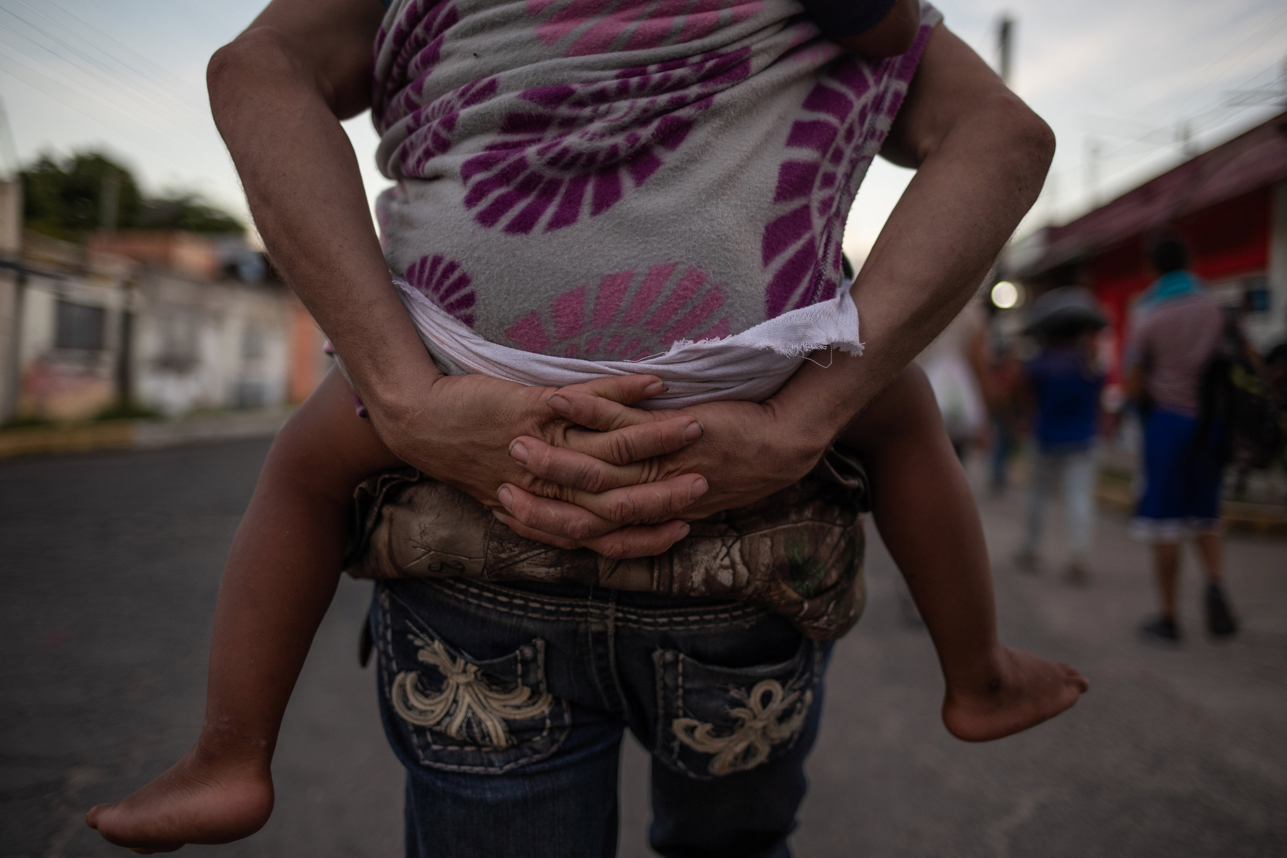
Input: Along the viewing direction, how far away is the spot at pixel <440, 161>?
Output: 1.009 m.
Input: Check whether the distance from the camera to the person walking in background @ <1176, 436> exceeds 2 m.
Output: Yes.
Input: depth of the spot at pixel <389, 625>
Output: 1.123 m.
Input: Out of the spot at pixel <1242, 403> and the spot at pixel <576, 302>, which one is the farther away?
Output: The spot at pixel <1242, 403>.
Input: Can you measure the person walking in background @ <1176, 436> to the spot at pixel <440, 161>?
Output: 3.713 m.
